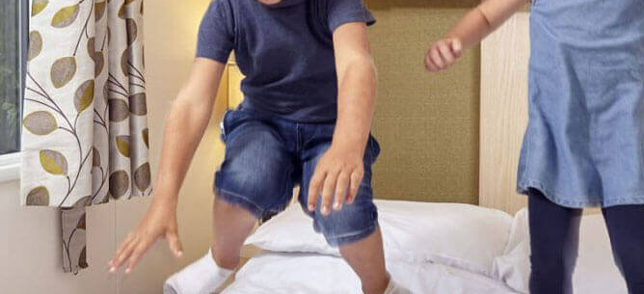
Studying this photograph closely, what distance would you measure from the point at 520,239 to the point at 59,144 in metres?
1.17

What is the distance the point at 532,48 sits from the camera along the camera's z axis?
1.77 m

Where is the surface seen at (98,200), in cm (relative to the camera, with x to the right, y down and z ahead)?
(-56, 13, 257)

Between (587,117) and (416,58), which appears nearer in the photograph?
(587,117)

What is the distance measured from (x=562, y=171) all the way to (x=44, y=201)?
1.29m

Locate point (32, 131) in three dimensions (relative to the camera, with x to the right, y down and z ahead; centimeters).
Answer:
(-69, -4, 244)

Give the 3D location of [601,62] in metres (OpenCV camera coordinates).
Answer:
(0.46, -0.14, 1.68)

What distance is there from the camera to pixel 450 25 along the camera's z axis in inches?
117

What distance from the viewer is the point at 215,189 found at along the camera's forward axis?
1771mm

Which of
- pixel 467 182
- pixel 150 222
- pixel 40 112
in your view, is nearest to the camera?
pixel 150 222

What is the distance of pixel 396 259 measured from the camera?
256 centimetres

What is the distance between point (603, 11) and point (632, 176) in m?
0.28

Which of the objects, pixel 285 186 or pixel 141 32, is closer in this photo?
pixel 285 186

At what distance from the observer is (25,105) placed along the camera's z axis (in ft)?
8.02

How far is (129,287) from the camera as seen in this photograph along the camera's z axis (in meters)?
2.97

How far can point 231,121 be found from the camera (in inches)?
73.0

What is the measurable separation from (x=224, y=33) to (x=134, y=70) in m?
1.02

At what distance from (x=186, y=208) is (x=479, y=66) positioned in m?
1.01

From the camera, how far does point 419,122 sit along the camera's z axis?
303cm

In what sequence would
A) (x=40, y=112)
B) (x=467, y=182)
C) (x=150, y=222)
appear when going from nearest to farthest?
1. (x=150, y=222)
2. (x=40, y=112)
3. (x=467, y=182)

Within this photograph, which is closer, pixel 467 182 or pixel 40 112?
pixel 40 112

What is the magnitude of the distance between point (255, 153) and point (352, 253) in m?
0.24

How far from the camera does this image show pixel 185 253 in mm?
3294
